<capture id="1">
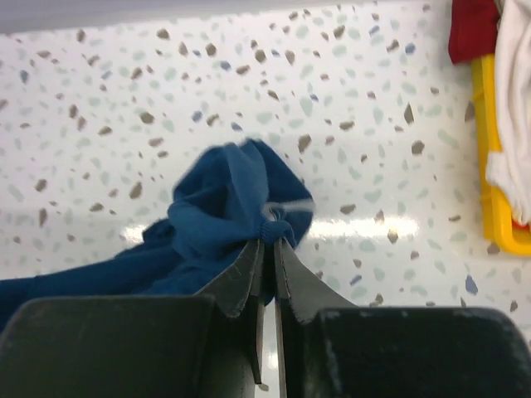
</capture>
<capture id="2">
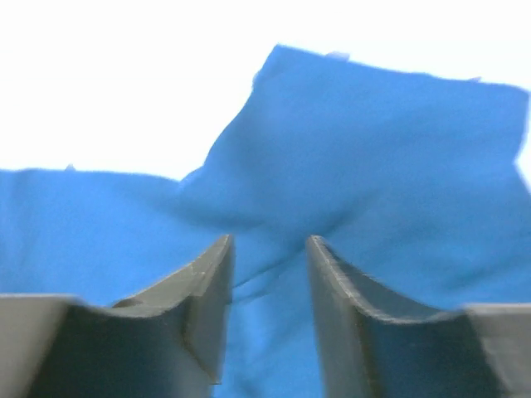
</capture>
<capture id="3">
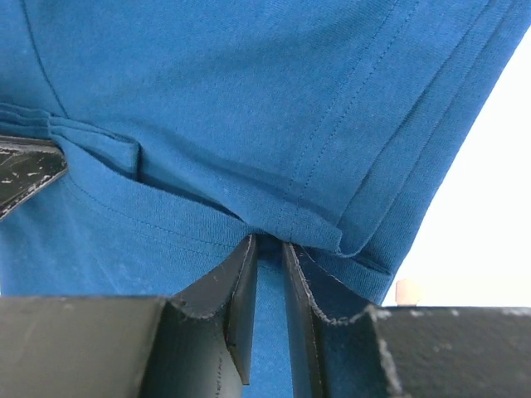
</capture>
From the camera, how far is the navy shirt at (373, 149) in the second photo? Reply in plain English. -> The camera depth at the navy shirt at (373, 149) in the second photo is 20.1 cm.
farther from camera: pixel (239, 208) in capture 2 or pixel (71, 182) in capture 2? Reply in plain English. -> Given pixel (239, 208) in capture 2 and pixel (71, 182) in capture 2, the farther one from the lens is pixel (71, 182) in capture 2.
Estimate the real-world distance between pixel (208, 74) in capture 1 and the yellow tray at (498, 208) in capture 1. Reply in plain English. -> distance from pixel (208, 74) in capture 1 to the yellow tray at (498, 208) in capture 1 is roughly 38.2 cm
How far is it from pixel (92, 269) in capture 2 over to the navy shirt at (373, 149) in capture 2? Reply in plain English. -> The Euclidean distance from pixel (92, 269) in capture 2 to the navy shirt at (373, 149) in capture 2 measures 24.6 cm.
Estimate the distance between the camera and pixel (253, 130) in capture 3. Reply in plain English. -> In camera coordinates, pixel (253, 130) in capture 3 has a depth of 13.2 cm.
